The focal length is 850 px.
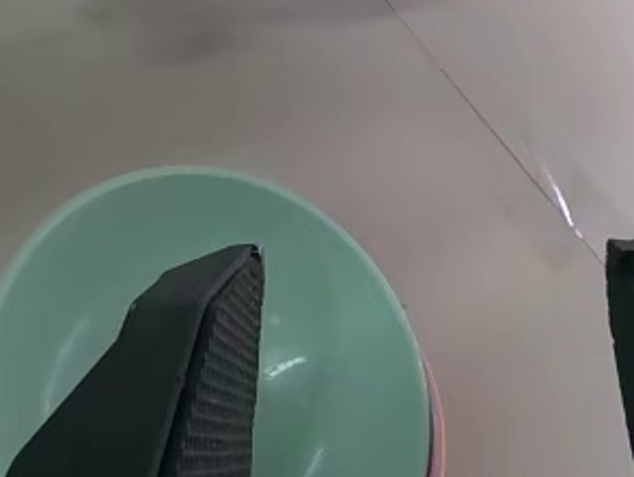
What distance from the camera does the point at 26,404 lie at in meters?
0.23

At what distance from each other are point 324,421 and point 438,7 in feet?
0.84

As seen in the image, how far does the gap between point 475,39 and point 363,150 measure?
0.345 ft

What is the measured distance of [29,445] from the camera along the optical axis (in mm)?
68

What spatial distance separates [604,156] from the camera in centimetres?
41.0

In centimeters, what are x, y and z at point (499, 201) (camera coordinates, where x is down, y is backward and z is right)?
(-1.7, -38.4, 8.3)

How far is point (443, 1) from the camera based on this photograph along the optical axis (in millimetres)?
452

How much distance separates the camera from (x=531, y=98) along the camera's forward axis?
0.42 meters

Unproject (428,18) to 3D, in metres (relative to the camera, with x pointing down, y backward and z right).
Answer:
(-0.116, -0.442, 0.059)

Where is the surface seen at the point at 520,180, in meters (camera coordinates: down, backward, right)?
(-0.027, -0.392, 0.095)

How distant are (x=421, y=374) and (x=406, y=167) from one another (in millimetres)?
142

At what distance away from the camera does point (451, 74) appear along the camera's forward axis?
423 millimetres

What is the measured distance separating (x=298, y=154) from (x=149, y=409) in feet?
1.02

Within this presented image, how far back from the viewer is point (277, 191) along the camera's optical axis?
0.892ft

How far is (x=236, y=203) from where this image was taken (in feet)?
0.89

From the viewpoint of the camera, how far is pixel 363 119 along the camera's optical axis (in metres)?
0.39
